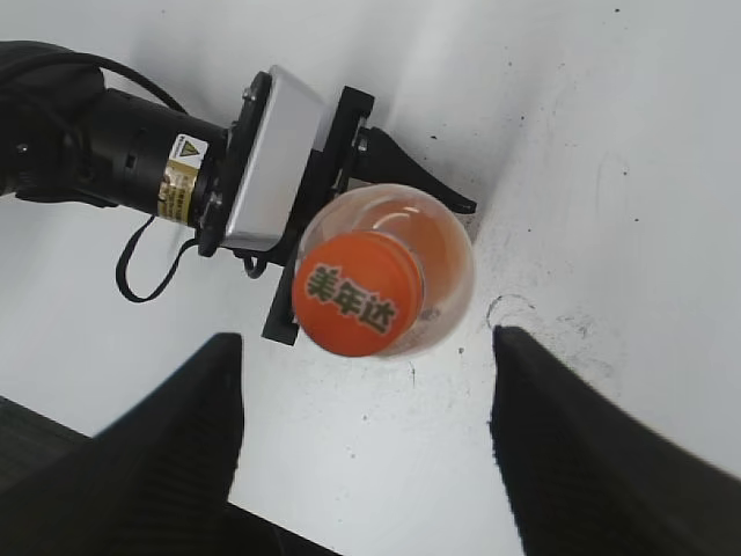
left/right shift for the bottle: right: 5 mm
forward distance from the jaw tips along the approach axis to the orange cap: 21 mm
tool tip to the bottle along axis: 22 mm
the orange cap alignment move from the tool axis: left: 1 mm and up: 9 mm
